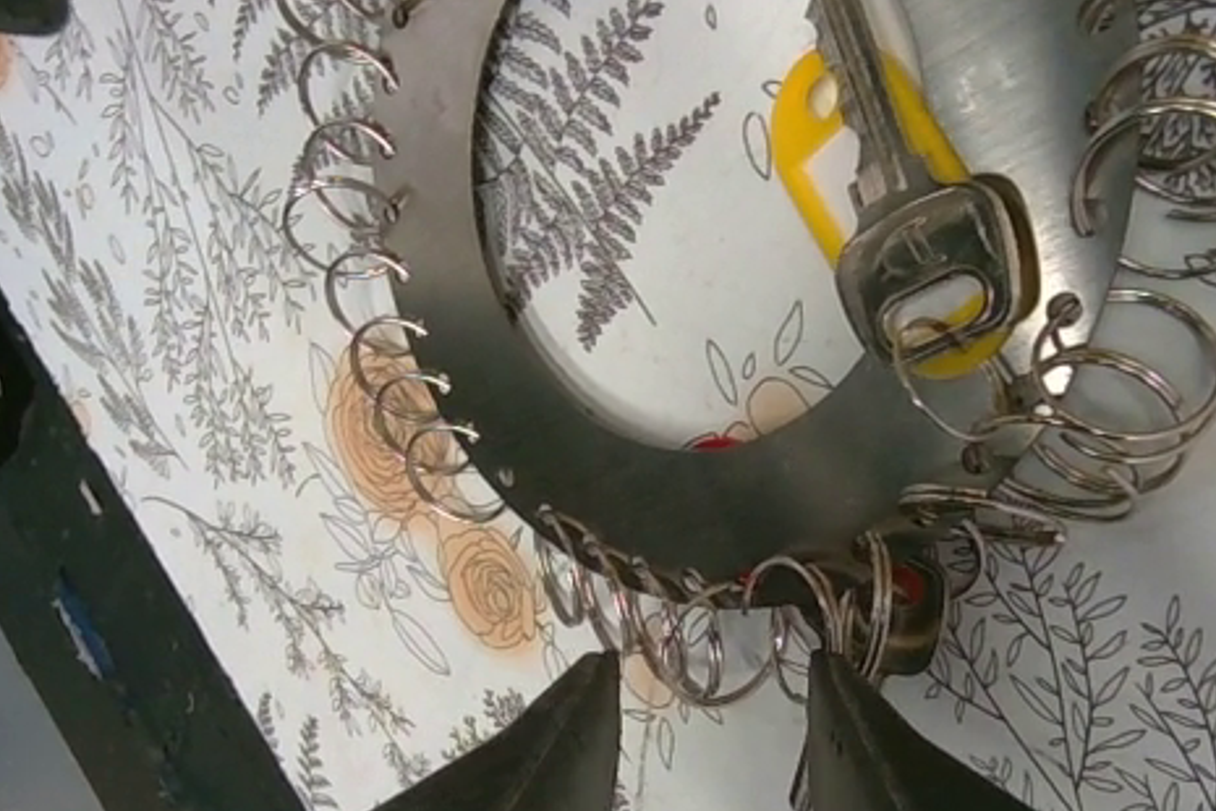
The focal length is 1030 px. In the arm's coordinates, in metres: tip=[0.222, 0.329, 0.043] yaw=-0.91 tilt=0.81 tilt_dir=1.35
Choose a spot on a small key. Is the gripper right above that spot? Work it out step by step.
Small key: at (932, 231)
Spot straight below the gripper: (791, 627)
Gap right in the image: about 0.024 m
Gap up in the image: about 0.061 m
Image right, in the arm's axes = (cos(yaw), sin(yaw)) = (cos(-0.91), sin(-0.91)) = (0.614, -0.790)
Image up, in the arm's axes = (-sin(yaw), cos(yaw)) = (0.790, 0.614)
Move = gap right * image right + gap up * image up = 0.024 * (0.614, -0.790) + 0.061 * (0.790, 0.614) = (0.063, 0.018) m
Target = tip + move = (0.222, 0.329) + (0.063, 0.018) = (0.285, 0.347) m
Length of the move = sqrt(0.063^2 + 0.018^2) = 0.066 m
Lined up (within 0.02 m)? 0.066 >= 0.02, so no
